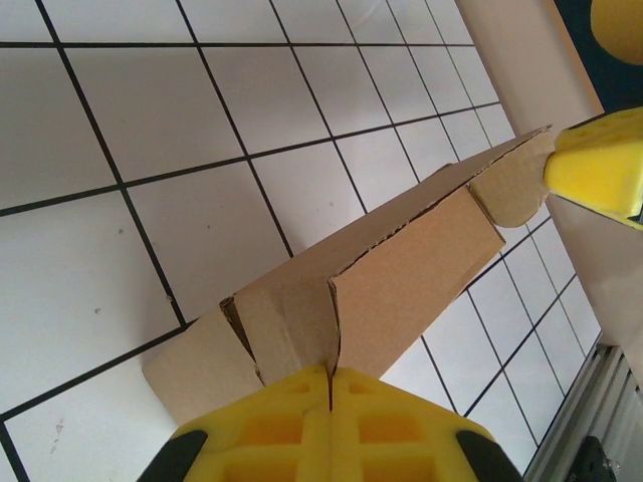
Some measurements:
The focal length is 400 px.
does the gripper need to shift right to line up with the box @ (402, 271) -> Yes
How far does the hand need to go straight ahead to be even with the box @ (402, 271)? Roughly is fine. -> About 3 inches
